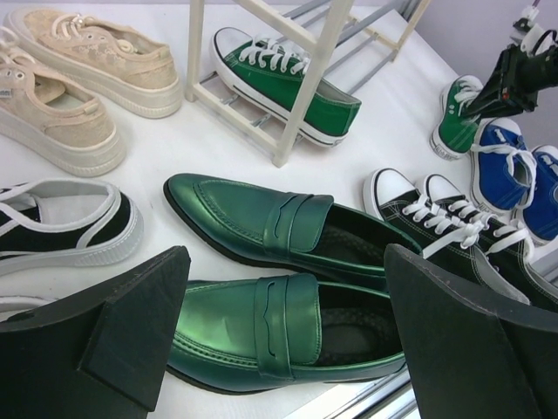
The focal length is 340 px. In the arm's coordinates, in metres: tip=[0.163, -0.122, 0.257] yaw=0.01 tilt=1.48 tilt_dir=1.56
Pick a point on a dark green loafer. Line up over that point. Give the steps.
Dark green loafer: at (264, 333)
Where the gripper would land: (230, 349)
Error right in the image: about 0.027 m
Error up in the image: about 0.011 m
Image right, in the arm's axes = (cos(yaw), sin(yaw)) = (cos(0.01), sin(0.01)) = (1.000, 0.010)
Image up, in the arm's axes = (-sin(yaw), cos(yaw)) = (-0.010, 1.000)
Move = error right * image right + error up * image up = 0.027 * (1.000, 0.010) + 0.011 * (-0.010, 1.000) = (0.027, 0.011) m
Target = tip + move = (0.163, -0.122) + (0.027, 0.011) = (0.190, -0.111) m
Length of the move = sqrt(0.027^2 + 0.011^2) = 0.029 m
Lined up before moving (within 0.02 m)? 0.029 >= 0.02, so no
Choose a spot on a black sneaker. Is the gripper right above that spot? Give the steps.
Black sneaker: at (446, 239)
Where the gripper would land: (230, 349)
Error right in the image: about 0.253 m
Error up in the image: about 0.141 m
Image right, in the arm's axes = (cos(yaw), sin(yaw)) = (cos(0.01), sin(0.01)) = (1.000, 0.010)
Image up, in the arm's axes = (-sin(yaw), cos(yaw)) = (-0.010, 1.000)
Move = error right * image right + error up * image up = 0.253 * (1.000, 0.010) + 0.141 * (-0.010, 1.000) = (0.252, 0.144) m
Target = tip + move = (0.163, -0.122) + (0.252, 0.144) = (0.415, 0.022) m
Length of the move = sqrt(0.252^2 + 0.144^2) = 0.290 m
Lined up (within 0.02 m)? 0.290 >= 0.02, so no
